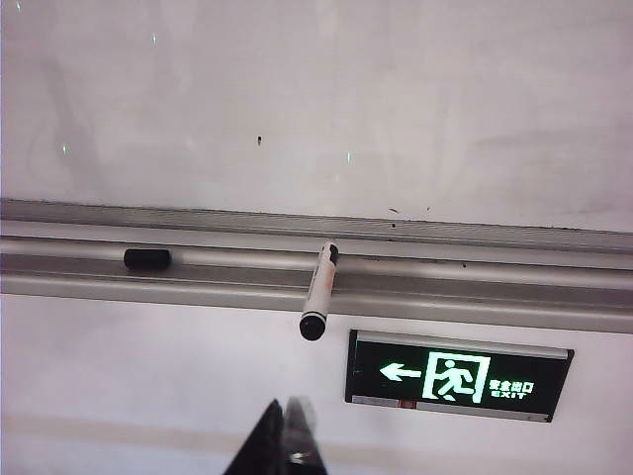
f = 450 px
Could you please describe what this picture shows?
A marker with a black end rests on a metal rail below a pale board, with a small black object to its left and a lit green exit sign on the wall beneath.
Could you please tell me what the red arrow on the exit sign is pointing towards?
The arrow is green, and points left.
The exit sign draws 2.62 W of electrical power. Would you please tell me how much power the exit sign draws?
2.62 W
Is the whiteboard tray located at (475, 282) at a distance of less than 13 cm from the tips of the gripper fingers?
no
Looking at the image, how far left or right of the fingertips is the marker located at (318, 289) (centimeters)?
0.3 cm right
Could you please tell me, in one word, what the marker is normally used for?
Writing
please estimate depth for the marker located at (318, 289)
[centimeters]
28.9 cm
